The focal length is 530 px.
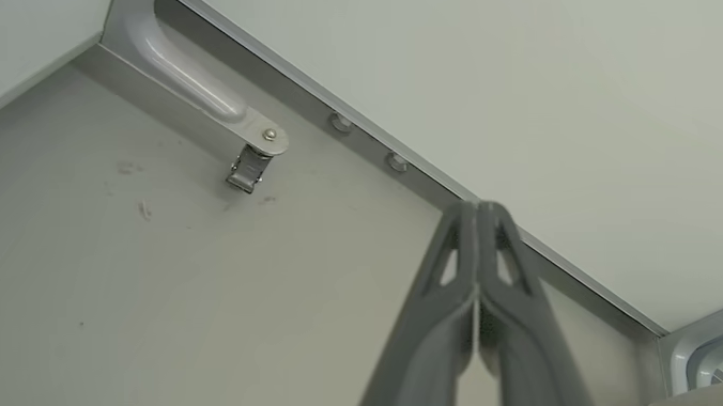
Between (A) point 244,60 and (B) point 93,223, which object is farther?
(A) point 244,60

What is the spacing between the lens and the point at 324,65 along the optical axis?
66.1 cm

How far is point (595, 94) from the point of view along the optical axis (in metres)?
0.576

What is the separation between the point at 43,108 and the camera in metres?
0.577

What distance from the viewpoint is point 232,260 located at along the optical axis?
58.9 cm

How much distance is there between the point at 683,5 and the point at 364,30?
1.148 feet

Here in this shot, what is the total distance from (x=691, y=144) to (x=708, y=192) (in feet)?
0.282

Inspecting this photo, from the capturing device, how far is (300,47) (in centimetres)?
65.2

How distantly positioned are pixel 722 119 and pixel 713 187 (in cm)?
10.7

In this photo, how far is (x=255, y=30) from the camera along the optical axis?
0.657m

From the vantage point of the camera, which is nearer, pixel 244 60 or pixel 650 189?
pixel 650 189

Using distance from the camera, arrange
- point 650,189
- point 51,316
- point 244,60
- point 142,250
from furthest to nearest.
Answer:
point 244,60 → point 650,189 → point 142,250 → point 51,316

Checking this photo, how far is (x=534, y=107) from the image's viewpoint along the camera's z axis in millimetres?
612

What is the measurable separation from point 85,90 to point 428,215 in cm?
45.2

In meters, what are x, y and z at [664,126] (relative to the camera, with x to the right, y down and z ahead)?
(0.363, -0.092, 0.575)

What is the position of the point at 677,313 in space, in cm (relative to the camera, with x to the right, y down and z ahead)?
(51.5, 18.4, 78.2)

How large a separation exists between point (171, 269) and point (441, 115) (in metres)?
0.352

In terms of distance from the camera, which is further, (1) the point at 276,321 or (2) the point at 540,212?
(2) the point at 540,212

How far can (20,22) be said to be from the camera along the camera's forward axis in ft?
1.374

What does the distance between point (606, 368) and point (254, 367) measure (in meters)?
0.576

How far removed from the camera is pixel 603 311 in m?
0.871

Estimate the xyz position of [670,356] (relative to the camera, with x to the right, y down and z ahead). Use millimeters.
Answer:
(509, 258, 795)

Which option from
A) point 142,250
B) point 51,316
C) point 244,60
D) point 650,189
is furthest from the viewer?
point 244,60
